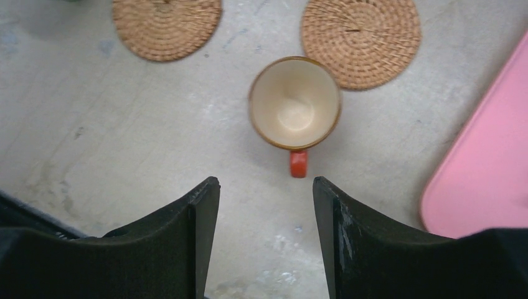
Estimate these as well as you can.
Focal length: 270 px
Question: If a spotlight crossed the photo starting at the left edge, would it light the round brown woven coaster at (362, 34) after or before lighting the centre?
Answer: after

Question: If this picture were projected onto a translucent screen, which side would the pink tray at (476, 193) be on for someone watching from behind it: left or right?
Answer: left

